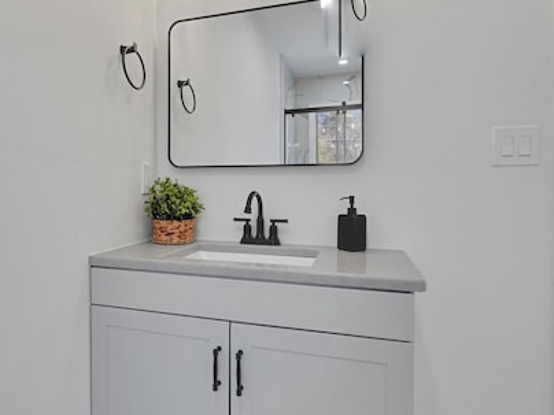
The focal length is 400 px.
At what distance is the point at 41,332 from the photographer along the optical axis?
1.12m

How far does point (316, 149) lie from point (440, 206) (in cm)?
50

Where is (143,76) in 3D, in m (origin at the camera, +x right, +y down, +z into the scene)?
(-0.59, -0.57, 1.68)

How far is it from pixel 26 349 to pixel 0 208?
0.41 m

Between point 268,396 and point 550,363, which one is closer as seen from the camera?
point 268,396

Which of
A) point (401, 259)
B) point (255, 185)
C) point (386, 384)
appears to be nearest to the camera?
point (386, 384)

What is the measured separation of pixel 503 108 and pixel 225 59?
1.09 m

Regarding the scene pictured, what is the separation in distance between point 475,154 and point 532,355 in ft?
2.38

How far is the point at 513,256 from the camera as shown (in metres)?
1.58

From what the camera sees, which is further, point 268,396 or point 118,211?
point 118,211

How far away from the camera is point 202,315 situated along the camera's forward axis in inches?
49.9

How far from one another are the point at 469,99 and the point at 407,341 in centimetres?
93

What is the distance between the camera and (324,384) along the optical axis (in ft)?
3.93

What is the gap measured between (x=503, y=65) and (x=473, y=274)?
0.75 meters

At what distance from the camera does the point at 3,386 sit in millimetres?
984

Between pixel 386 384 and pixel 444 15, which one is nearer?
pixel 386 384

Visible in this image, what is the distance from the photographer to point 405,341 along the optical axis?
1143 millimetres

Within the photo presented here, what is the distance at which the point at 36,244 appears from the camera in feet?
3.59

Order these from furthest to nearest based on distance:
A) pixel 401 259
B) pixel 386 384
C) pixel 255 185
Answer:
pixel 255 185
pixel 401 259
pixel 386 384

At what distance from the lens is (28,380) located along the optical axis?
3.50 feet

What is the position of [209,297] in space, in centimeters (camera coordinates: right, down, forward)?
(-22, 28, 126)

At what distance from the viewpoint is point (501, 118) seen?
1.56 meters

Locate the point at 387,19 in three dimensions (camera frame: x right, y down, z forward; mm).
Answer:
(412, -727, 1627)
